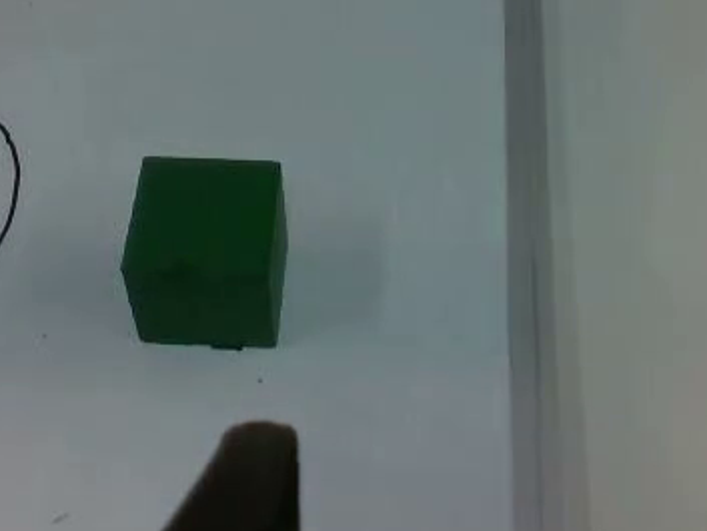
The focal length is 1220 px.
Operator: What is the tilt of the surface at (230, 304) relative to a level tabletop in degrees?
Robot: 90
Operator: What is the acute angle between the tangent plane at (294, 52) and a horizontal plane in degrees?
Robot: 2
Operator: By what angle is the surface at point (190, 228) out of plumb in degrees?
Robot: 86
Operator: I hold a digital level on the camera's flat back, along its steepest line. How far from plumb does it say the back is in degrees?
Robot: 53
